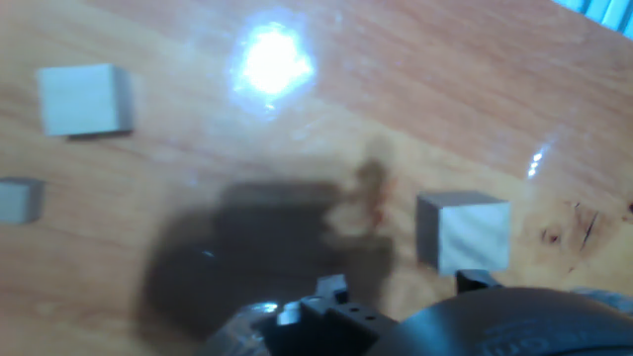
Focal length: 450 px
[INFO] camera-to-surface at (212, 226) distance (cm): 40.1
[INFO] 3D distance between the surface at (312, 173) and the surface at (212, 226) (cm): 10.2
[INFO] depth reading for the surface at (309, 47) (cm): 39.4
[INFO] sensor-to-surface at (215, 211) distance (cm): 40.0
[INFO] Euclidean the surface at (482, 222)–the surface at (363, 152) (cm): 12.0
